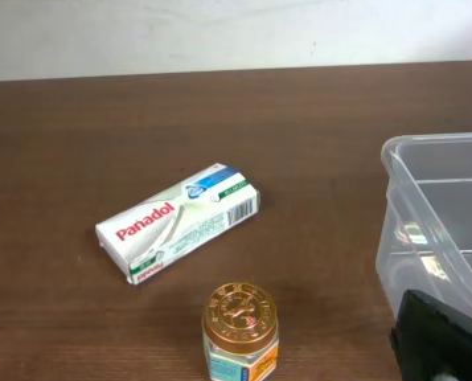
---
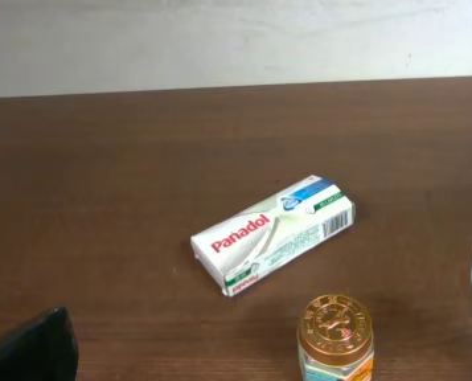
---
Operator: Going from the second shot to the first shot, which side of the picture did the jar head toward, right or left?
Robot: Left.
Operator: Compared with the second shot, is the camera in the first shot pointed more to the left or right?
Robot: Right.
